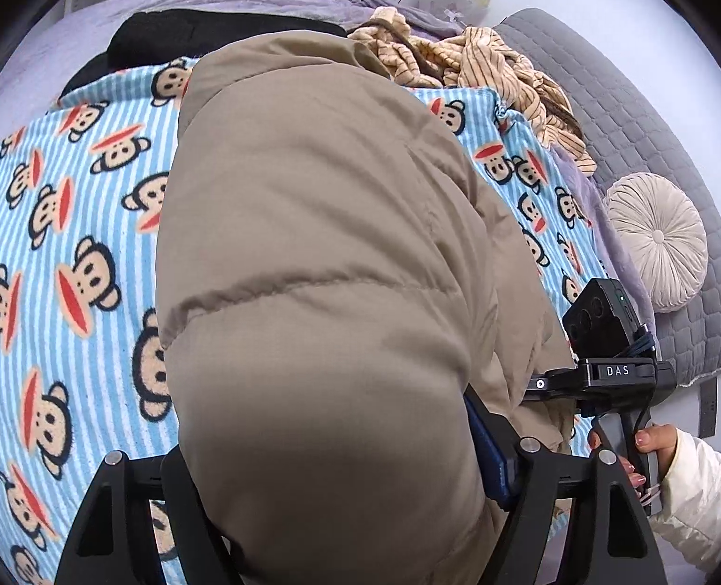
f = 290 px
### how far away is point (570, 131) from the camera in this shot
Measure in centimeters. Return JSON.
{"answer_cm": 54.2}

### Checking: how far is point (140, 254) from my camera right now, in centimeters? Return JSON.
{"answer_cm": 19.2}

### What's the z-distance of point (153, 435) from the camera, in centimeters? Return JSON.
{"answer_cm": 15.0}

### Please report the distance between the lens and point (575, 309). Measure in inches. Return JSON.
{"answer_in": 7.8}

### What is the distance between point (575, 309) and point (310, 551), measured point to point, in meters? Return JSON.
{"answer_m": 0.252}

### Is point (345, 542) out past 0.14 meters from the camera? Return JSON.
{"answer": false}

